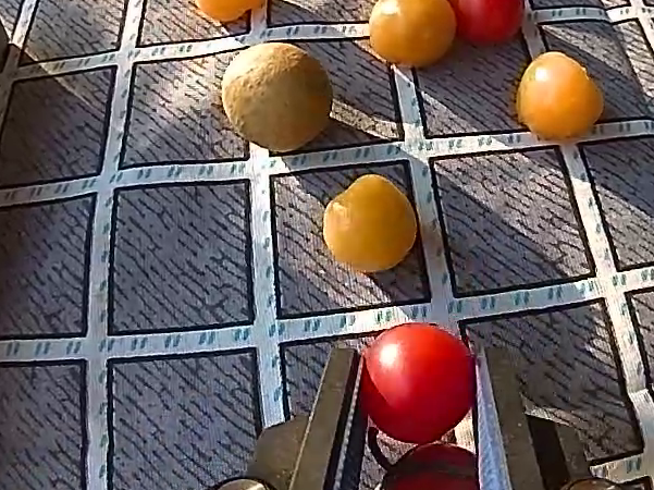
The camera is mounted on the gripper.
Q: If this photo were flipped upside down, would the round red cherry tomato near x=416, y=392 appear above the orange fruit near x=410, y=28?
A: Yes
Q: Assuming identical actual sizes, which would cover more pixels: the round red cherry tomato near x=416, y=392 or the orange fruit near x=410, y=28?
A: The round red cherry tomato
